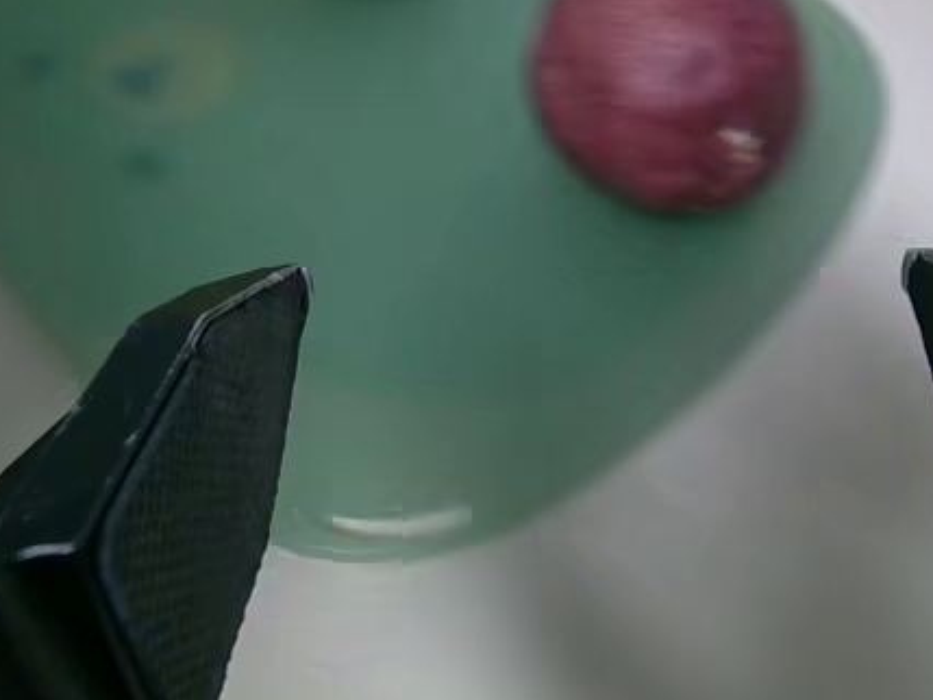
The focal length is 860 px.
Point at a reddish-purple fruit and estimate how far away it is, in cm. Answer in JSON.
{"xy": [668, 90], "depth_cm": 16.3}
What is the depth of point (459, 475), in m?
0.164
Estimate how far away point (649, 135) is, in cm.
16.6
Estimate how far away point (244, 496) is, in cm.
7.8
